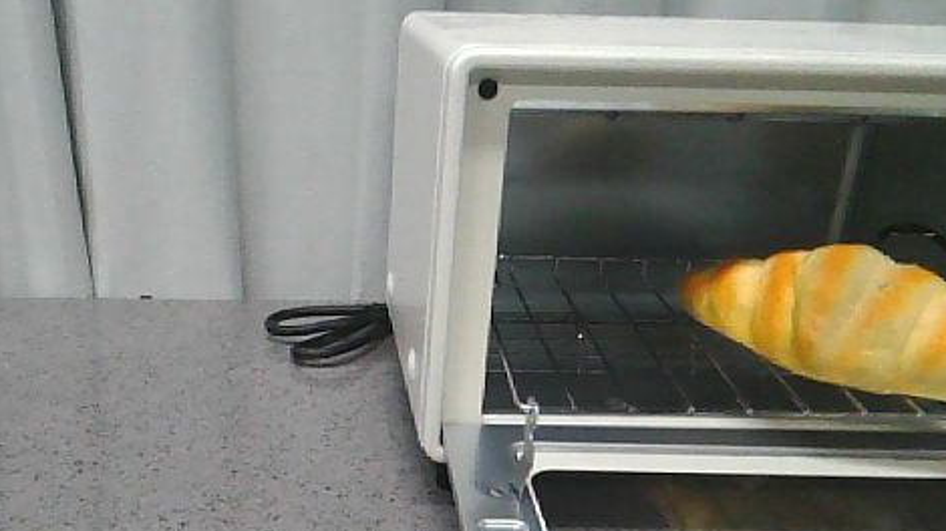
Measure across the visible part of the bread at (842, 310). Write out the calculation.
Actual size ≈ 5.9 cm
Edge pixels: (829, 380), (856, 244)
Apparent size = √((856 − 829)² + (380 − 244)²) = 139 px
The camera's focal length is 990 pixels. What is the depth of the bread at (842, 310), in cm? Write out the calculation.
Depth = focal length × actual size / apparent size = 990 × 5.9 / 139 = 42.0 cm
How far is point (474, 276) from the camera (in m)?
0.41
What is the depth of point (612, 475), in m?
0.48
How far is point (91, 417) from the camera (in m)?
0.54
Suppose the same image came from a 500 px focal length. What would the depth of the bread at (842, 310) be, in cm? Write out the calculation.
Depth = focal length × actual size / apparent size = 500 × 5.9 / 139 = 21.2 cm
